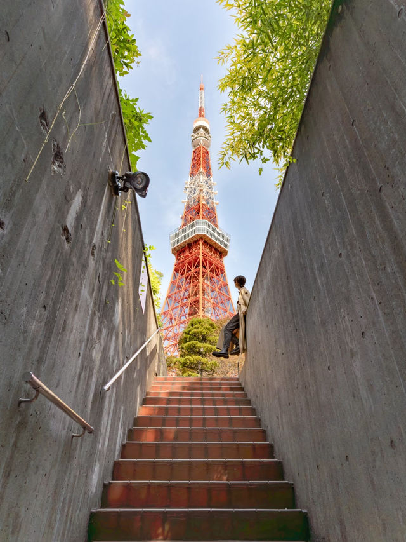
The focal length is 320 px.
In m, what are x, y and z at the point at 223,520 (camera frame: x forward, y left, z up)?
(1.77, -0.12, -1.40)

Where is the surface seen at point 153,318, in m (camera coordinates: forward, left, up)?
(4.69, 0.73, -0.70)

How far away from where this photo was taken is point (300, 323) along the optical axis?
6.74ft

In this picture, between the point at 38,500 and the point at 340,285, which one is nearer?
the point at 38,500

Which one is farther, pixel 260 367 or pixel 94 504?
pixel 260 367

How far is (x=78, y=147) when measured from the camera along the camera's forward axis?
149 cm

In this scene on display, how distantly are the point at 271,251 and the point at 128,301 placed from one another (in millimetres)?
1400

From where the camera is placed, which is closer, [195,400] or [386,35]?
[386,35]

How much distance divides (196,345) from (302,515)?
1175cm

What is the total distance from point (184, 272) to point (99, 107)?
70.9 ft

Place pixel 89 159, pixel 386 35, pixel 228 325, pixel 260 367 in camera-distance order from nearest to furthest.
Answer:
pixel 386 35 < pixel 89 159 < pixel 260 367 < pixel 228 325

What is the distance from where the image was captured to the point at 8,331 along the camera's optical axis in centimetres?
96

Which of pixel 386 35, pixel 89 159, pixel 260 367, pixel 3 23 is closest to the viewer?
pixel 3 23

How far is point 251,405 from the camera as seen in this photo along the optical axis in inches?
145

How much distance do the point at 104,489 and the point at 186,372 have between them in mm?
11083

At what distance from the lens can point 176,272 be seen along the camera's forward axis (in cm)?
2380

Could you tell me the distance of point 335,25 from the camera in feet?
5.08

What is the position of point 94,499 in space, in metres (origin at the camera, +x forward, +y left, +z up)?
(1.81, 0.63, -1.31)

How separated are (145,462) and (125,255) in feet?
5.06

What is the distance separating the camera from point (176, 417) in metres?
3.12

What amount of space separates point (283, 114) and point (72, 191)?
5.85ft

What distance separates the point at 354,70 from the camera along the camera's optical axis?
4.43 feet

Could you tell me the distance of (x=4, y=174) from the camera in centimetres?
92
